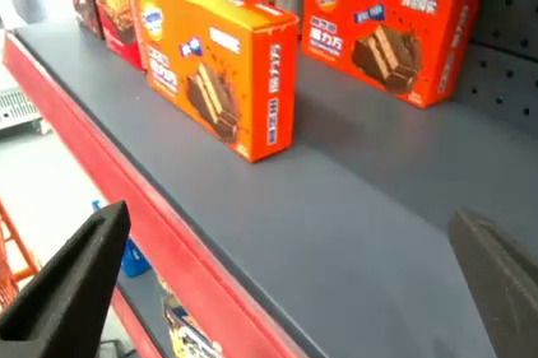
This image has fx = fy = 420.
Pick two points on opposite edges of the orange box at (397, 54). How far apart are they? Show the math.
True span ≈ 17.6 cm
Endpoints: (307, 54), (463, 54)
Span in pixels = 463 − 307 = 156 px
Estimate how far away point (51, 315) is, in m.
0.085
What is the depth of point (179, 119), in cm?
39.3
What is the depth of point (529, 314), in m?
0.086
